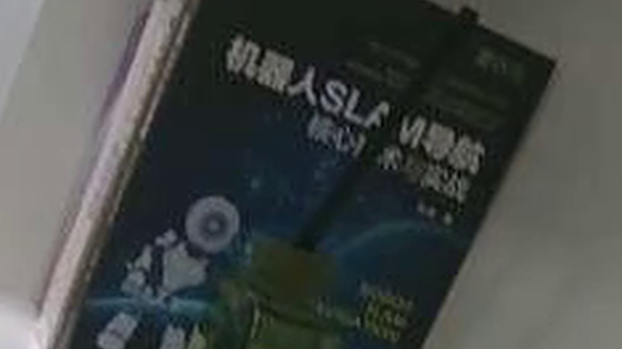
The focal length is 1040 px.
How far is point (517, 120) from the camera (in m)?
0.555
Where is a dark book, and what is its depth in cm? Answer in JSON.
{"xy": [303, 56], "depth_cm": 53.2}
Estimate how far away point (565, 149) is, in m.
0.532
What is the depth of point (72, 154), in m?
0.677
